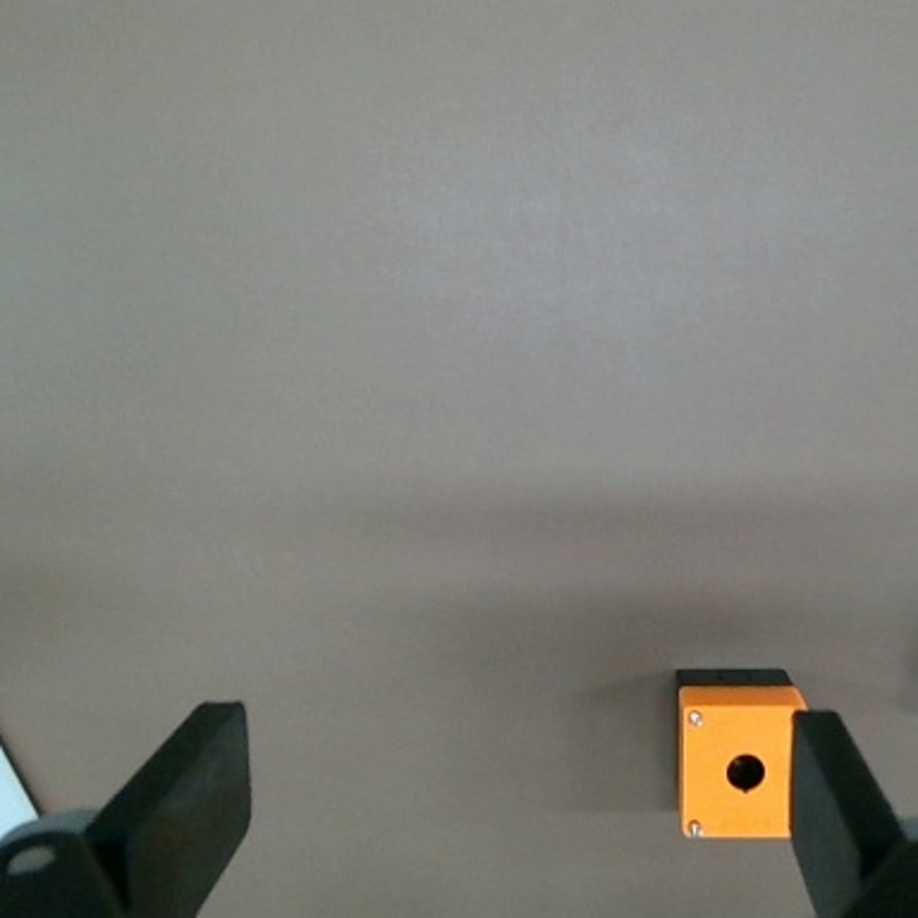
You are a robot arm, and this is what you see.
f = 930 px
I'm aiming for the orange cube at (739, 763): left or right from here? Right
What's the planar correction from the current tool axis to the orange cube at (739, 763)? Right: 10.1 cm, down: 19.4 cm
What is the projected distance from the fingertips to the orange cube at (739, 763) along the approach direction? 34.7 cm
